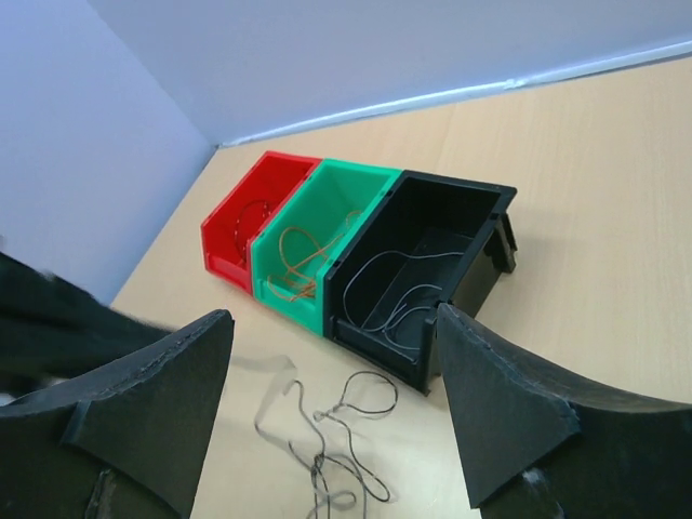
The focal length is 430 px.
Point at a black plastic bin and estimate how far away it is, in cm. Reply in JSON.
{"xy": [430, 215], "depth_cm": 45.0}
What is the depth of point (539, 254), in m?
0.392
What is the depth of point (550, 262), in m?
0.382
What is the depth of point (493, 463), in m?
0.093
